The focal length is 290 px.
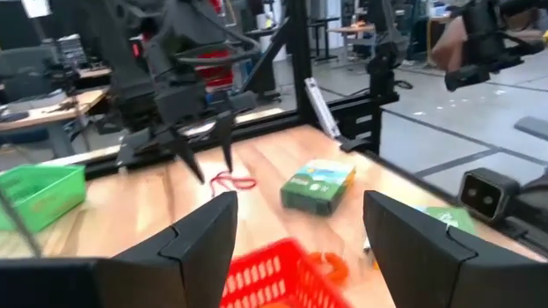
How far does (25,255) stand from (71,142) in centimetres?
197.7

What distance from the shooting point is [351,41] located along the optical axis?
5.10 meters

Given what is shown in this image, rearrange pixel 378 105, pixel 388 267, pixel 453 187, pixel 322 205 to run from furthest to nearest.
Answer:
pixel 453 187
pixel 378 105
pixel 322 205
pixel 388 267

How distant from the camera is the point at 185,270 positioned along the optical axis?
0.06 meters

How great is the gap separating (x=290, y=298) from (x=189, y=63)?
0.880ft

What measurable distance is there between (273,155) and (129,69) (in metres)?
0.31

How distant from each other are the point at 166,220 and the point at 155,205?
54mm

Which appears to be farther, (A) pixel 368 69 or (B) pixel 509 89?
(B) pixel 509 89

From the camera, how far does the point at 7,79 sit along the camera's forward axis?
7.063ft

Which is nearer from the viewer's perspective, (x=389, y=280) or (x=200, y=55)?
(x=389, y=280)

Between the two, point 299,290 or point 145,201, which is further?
point 145,201

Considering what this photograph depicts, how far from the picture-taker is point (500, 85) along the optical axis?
359.4 centimetres

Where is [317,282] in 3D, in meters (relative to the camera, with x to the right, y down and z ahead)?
(0.034, 0.099, 0.217)

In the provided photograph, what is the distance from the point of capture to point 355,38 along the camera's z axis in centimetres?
507.5

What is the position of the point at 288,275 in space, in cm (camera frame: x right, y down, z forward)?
(1.4, 11.1, 25.7)

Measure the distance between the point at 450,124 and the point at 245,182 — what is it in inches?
112.05

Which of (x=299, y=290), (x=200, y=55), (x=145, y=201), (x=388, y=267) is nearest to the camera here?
(x=388, y=267)

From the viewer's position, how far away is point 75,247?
14.76 inches

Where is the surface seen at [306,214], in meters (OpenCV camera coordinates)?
(0.043, 0.079, 0.375)

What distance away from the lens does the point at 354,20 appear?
16.875ft

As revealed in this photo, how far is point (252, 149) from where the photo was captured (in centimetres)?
59.8

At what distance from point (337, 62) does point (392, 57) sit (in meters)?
4.89

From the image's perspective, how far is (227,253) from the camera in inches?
3.58
